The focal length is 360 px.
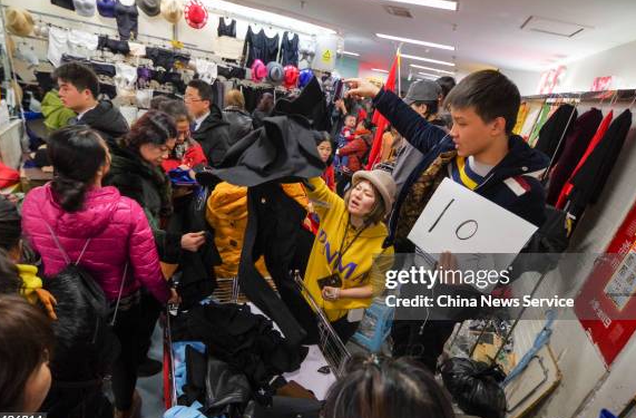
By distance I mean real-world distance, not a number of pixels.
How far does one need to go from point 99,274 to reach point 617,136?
11.0 feet

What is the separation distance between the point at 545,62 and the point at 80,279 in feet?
34.2

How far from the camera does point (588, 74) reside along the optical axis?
6266mm

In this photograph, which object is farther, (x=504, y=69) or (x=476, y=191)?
(x=504, y=69)

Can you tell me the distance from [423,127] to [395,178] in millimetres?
491

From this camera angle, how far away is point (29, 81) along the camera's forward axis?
6.28m

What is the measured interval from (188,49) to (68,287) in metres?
8.07

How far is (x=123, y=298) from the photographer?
6.00 feet

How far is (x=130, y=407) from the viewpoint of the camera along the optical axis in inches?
82.2

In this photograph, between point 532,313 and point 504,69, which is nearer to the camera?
point 532,313

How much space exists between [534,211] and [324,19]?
858cm

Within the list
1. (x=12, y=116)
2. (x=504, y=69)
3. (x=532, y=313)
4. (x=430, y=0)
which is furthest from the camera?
(x=504, y=69)

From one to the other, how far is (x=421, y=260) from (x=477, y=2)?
4.83 metres

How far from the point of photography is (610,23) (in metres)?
4.45

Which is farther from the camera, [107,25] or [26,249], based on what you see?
[107,25]

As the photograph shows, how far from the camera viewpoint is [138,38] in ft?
24.5

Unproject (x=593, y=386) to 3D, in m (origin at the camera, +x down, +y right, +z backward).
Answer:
(1.03, 1.61, -2.11)

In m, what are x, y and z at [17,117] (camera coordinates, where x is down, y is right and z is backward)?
(-1.21, -3.98, -4.65)

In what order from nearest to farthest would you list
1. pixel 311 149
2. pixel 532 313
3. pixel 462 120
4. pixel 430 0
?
pixel 311 149 < pixel 462 120 < pixel 532 313 < pixel 430 0

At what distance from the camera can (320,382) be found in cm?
143

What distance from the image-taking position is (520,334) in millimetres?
3148

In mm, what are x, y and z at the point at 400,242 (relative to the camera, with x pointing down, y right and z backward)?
(177, 435, -1892)

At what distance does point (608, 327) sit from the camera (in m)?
2.11
